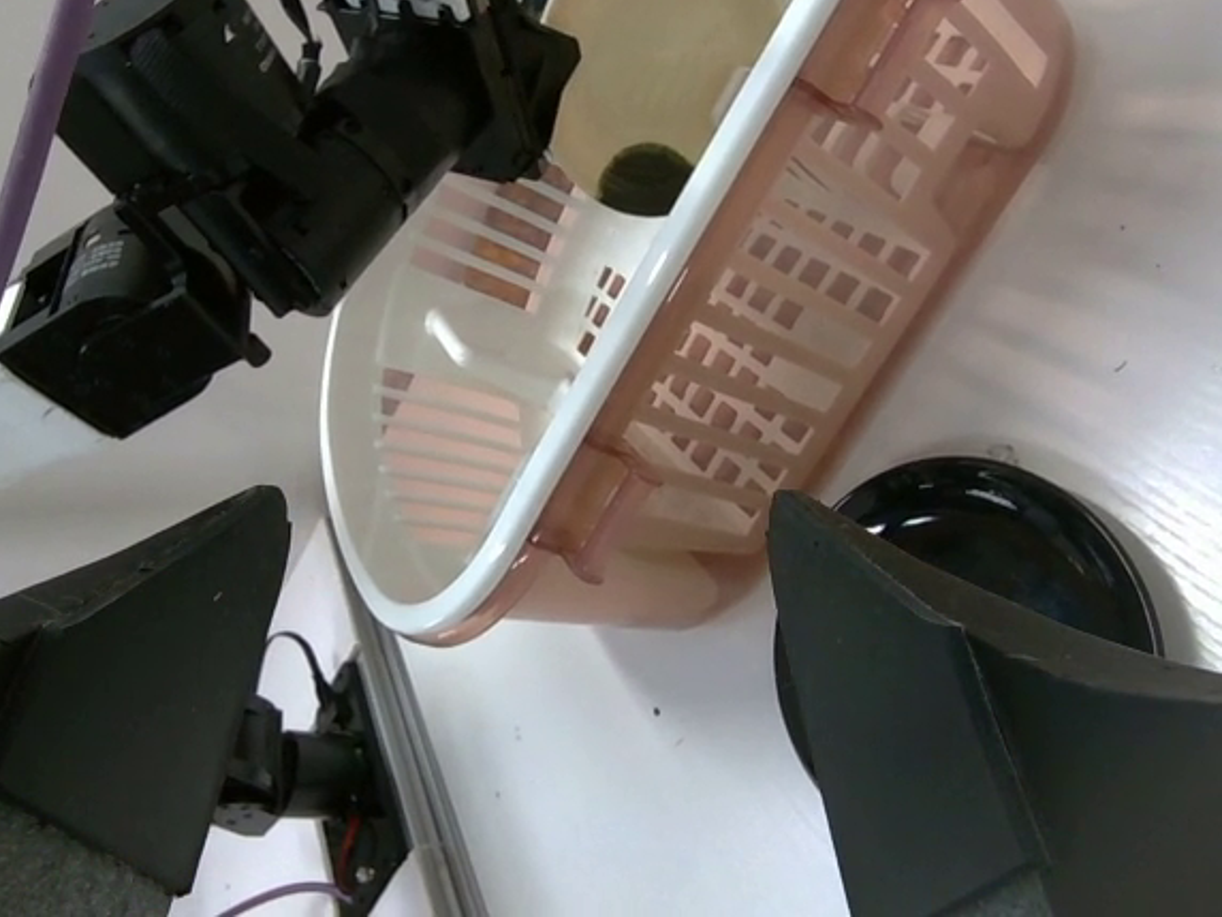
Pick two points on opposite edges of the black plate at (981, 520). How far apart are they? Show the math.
Physical span ~ 10.3 cm
Edge pixels: (880, 474), (1145, 592)
Span in pixels = sqrt((1145 - 880)**2 + (592 - 474)**2) = 290 px
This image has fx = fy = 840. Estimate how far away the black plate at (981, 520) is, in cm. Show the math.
Distance from the camera = focal length * physical span / span in pixels = 840 * 10.3 / 290 = 29.8 cm
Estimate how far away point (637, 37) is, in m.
0.442
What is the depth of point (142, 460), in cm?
78.1
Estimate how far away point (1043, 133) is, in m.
0.348
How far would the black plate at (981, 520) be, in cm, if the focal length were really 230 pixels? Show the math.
Distance from the camera = focal length * physical span / span in pixels = 230 * 10.3 / 290 = 8.2 cm
